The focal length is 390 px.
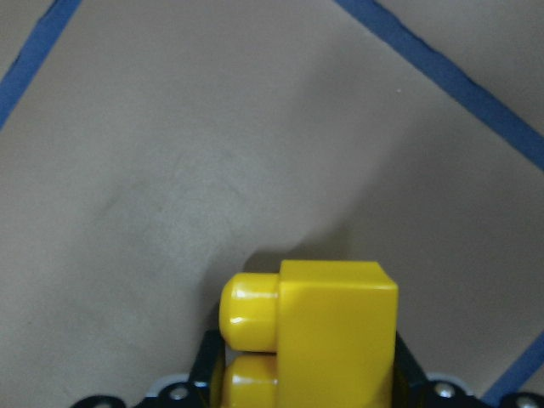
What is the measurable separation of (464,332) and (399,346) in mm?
47

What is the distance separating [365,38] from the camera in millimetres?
152

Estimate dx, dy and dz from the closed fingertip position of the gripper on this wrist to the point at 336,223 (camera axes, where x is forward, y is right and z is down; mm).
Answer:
(1, 13, -50)

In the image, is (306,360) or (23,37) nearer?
(306,360)

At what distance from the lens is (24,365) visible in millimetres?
174

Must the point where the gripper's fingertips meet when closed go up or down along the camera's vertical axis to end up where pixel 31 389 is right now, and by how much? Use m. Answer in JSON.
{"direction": "down", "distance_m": 0.025}

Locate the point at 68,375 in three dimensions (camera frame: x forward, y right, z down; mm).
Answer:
(174, -91, 75)

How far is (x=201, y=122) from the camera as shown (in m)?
0.16

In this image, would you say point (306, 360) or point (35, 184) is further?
point (35, 184)

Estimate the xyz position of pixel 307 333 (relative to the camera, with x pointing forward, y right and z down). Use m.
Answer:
(0.124, 0.010, 0.040)

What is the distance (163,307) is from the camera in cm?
16.9

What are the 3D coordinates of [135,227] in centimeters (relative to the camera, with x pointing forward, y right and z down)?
(16.4, -5.8, 0.9)

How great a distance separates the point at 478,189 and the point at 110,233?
0.15 metres

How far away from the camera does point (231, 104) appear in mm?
157

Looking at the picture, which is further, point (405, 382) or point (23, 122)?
point (23, 122)

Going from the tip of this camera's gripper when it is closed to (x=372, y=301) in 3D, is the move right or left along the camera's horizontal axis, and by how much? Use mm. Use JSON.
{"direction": "right", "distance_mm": 18}

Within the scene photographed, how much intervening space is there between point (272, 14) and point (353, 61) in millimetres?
36

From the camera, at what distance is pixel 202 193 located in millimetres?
162

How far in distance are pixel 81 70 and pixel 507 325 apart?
0.668 feet

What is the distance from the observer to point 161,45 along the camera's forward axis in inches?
6.08

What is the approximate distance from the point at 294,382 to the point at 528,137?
0.13 m

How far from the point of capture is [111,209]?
0.16 m

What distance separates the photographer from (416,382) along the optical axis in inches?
4.54

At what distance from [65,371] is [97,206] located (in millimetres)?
76

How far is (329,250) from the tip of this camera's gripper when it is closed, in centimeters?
4.0
